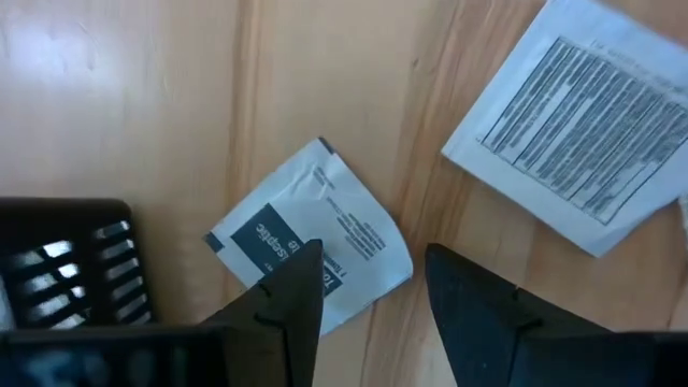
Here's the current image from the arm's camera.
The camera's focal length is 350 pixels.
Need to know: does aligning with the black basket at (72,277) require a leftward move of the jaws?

yes

